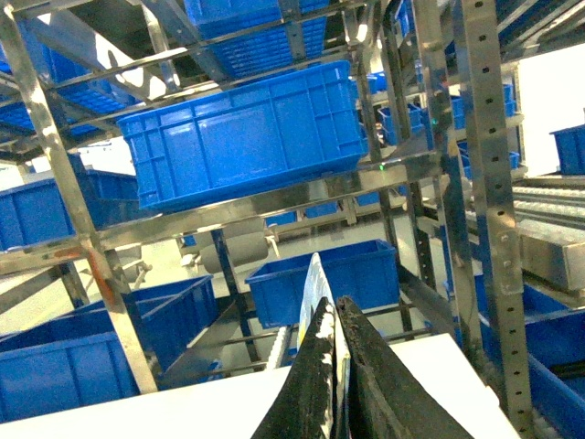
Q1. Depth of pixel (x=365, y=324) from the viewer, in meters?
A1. Roughly 0.082 meters.

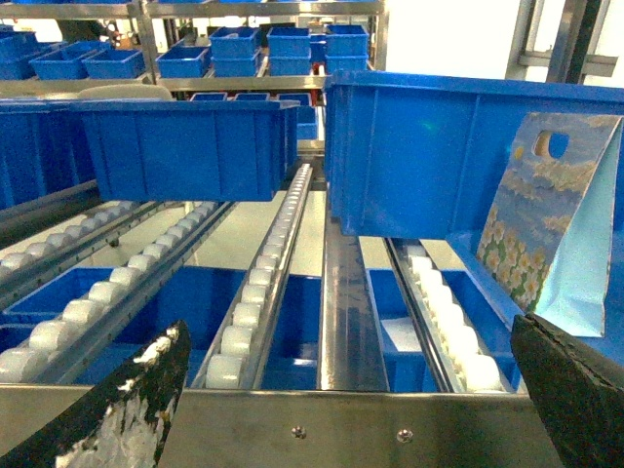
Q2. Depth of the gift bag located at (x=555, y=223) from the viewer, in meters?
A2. Roughly 0.273 meters.

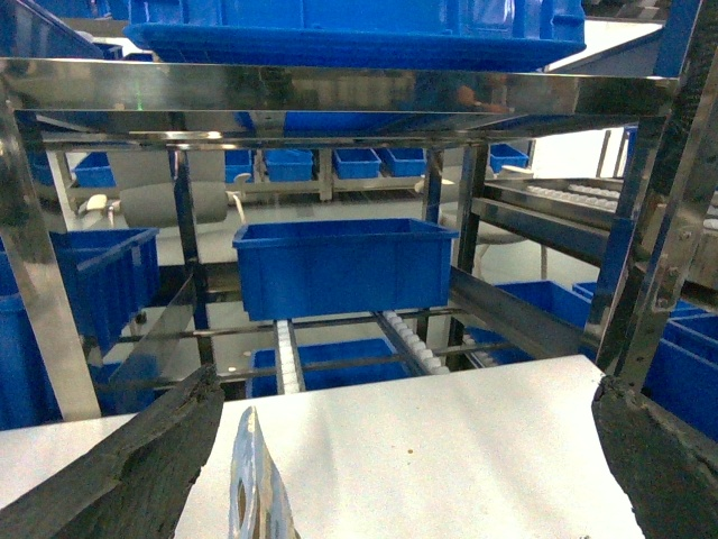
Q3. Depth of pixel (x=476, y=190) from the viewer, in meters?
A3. Roughly 1.122 meters.

